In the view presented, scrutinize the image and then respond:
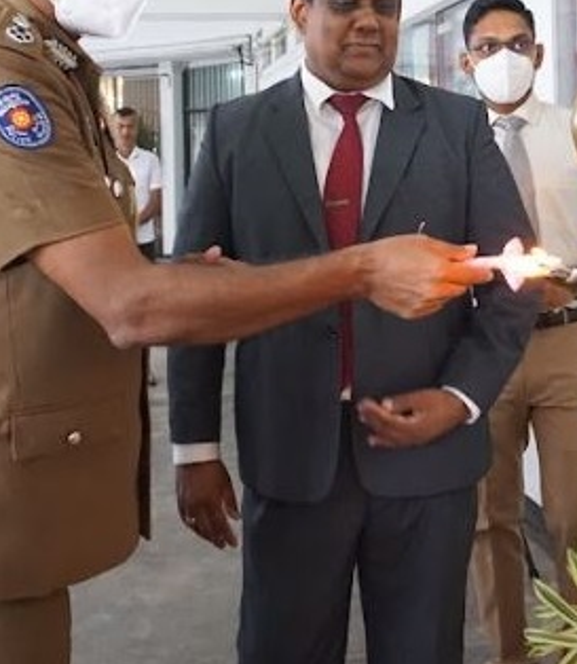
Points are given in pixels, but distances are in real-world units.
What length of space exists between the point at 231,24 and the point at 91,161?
11104 millimetres

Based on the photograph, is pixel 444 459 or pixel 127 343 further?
pixel 444 459

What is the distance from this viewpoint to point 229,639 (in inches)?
141

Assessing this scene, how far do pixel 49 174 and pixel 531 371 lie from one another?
1.76 m

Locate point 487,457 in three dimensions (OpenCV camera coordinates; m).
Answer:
(0.33, 0.21, 1.95)

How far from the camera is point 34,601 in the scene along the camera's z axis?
150 centimetres

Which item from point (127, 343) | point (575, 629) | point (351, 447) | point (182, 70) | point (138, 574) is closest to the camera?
point (127, 343)

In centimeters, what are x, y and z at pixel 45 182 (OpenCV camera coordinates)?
(-27, -17, 133)

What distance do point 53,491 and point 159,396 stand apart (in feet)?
21.1

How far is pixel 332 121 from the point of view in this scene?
1.93 metres

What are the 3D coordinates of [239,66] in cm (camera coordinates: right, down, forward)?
(-57, -314, 1412)

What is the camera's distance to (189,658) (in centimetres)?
345

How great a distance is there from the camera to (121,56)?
14.3 m

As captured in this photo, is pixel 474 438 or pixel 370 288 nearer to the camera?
pixel 370 288

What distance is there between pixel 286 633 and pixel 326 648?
0.26ft

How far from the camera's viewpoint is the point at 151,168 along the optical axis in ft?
24.3

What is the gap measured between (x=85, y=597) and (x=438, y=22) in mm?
2946

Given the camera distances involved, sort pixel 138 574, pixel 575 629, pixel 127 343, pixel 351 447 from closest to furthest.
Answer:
pixel 127 343 < pixel 351 447 < pixel 575 629 < pixel 138 574

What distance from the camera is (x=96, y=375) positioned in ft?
4.88

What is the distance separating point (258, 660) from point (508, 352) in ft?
2.16

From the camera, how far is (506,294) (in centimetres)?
187

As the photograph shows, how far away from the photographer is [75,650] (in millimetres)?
3541
